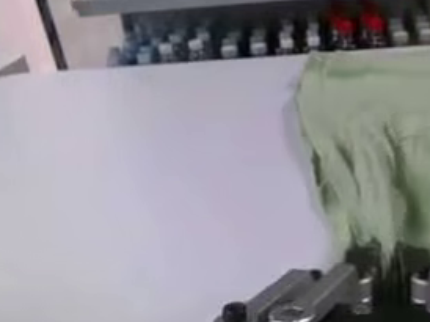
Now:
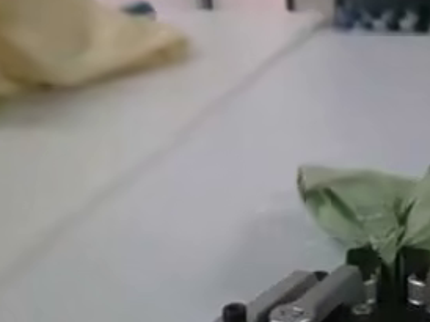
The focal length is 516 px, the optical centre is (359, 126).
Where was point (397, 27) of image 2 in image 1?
[187, 50]
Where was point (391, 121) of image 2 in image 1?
[8, 200]
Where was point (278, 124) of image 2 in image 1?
out of view
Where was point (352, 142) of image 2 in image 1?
out of view
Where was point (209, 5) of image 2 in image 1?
out of view
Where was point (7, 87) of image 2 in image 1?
out of view
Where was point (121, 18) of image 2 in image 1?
out of view
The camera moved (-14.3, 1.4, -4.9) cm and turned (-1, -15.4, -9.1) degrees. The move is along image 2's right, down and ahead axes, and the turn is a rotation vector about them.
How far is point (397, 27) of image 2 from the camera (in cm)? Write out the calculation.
In image 1: (187, 50)
Lens distortion: small
Corrected for the turn = (187, 50) rotated by (1, 15.4, 9.1) degrees = (345, 30)
Parallax in x = 345 − 397 = -52 px
Pixels from centre = 345 − 359 = -14 px
Depth = (focal length × move right − pixels from centre × move ahead) ÷ parallax = (516 × (-14.3) − (-14) × (-4.9)) ÷ (-52) = (-7378.8 − 68.6) ÷ (-52) = -7447.4 ÷ (-52) = 143.2 cm
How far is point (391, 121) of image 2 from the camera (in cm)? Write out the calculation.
In image 1: (8, 200)
Lens distortion: too large to triangulate
Estimated depth ≈ 38.2 cm
